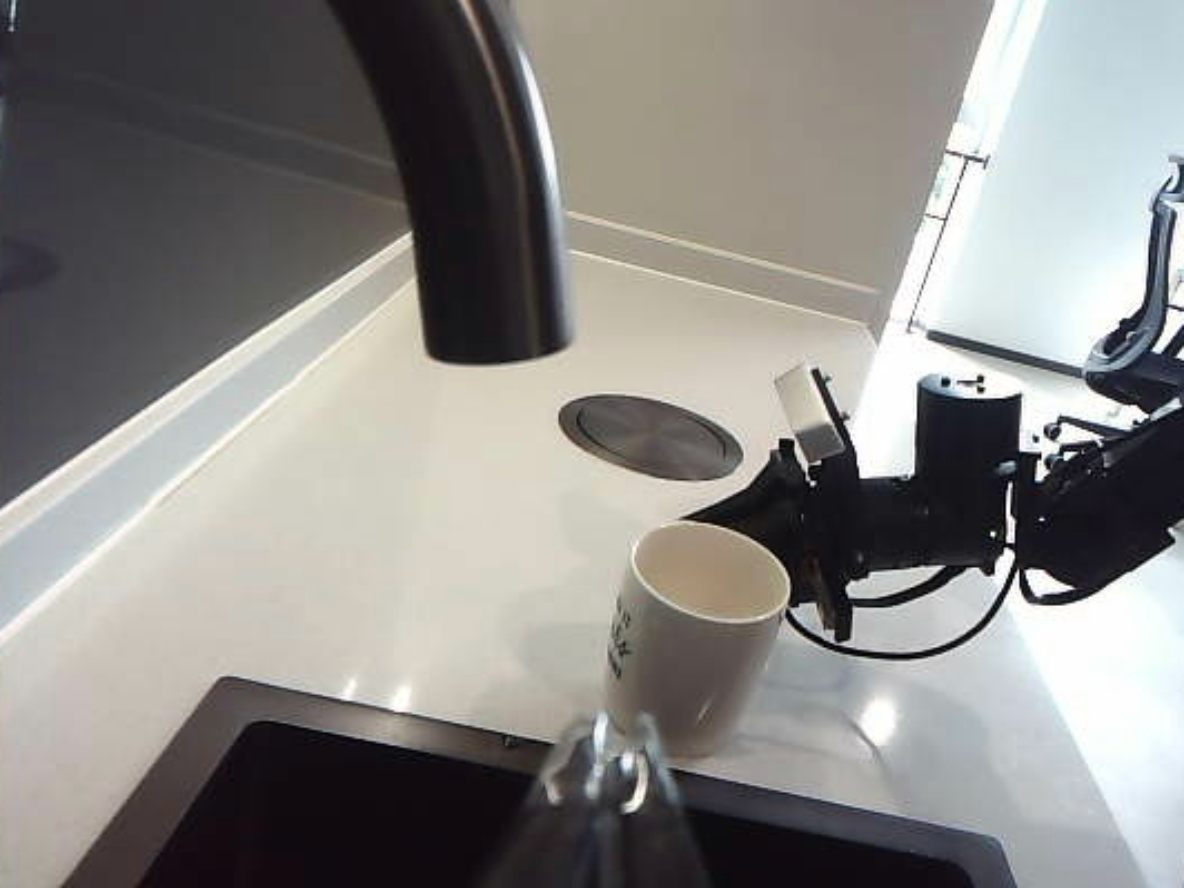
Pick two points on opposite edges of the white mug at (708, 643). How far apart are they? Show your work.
Real size ≈ 8.2 cm
Endpoints: (615, 611), (764, 663)
Size in pixels = √((764 - 615)² + (663 - 611)²) = 158 px
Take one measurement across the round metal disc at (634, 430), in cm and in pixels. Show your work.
Real size ≈ 16.2 cm
Endpoints: (563, 407), (734, 464)
Size in pixels = √((734 - 563)² + (464 - 407)²) = 180 px
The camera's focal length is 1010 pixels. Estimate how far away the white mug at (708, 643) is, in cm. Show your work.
Depth = focal length × real size / size in pixels = 1010 × 8.2 / 158 = 52.4 cm
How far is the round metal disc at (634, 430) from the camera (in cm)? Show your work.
Depth = focal length × real size / size in pixels = 1010 × 16.2 / 180 = 90.9 cm
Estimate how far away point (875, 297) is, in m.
1.437
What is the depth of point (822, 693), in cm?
60.8
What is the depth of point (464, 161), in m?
0.143
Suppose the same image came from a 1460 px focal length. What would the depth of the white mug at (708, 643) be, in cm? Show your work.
Depth = focal length × real size / size in pixels = 1460 × 8.2 / 158 = 75.8 cm
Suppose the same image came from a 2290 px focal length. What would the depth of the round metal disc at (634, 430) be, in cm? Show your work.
Depth = focal length × real size / size in pixels = 2290 × 16.2 / 180 = 206.1 cm
